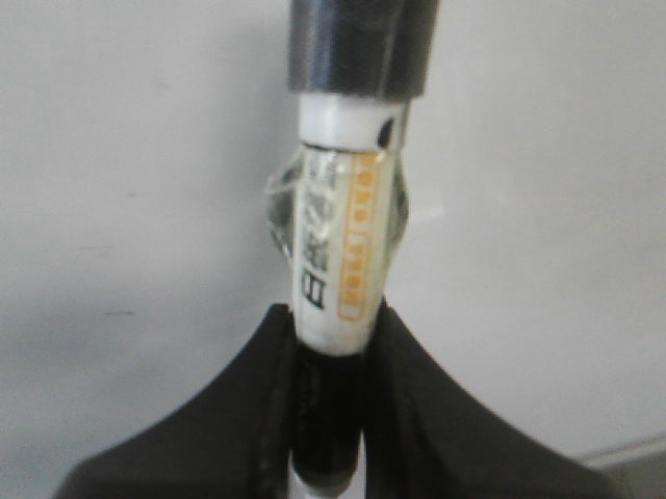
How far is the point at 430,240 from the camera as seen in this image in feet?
0.530

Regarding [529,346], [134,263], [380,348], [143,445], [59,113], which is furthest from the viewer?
[529,346]

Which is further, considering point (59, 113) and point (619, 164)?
point (619, 164)

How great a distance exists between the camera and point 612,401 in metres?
0.221

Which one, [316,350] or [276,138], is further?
[276,138]

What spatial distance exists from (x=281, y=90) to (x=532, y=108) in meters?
0.071

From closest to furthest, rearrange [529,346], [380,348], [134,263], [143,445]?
[143,445], [380,348], [134,263], [529,346]

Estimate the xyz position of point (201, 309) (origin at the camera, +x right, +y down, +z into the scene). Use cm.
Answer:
(-4.1, 2.6, 15.9)

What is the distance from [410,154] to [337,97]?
0.071 meters

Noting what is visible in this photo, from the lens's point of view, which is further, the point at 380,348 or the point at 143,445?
the point at 380,348

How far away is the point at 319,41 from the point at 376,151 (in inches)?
0.73

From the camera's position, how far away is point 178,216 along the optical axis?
141 millimetres

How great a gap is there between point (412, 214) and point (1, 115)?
109 millimetres

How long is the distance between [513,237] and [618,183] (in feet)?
0.118

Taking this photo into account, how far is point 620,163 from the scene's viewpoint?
15.9cm

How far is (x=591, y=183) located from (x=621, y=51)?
0.040m

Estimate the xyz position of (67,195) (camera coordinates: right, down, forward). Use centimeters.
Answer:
(-6.8, -0.8, 13.2)

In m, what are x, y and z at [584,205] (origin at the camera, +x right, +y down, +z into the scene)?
(0.080, -0.007, 0.165)

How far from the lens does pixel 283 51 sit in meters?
0.126

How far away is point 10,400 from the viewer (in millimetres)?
165

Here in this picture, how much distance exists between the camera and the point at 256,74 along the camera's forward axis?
12.7 cm

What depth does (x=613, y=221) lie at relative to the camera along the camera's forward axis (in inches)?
6.69

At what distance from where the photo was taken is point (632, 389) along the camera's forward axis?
21.9 cm
